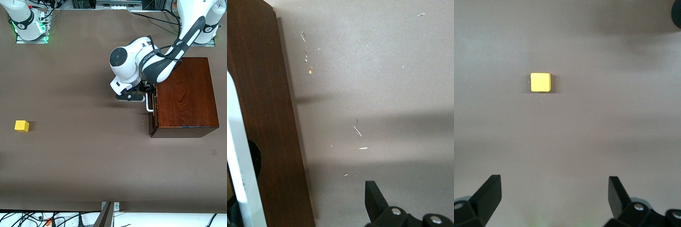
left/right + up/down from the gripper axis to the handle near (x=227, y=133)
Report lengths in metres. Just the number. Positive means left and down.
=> [0.045, -0.057]
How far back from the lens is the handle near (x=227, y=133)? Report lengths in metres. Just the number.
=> 0.106
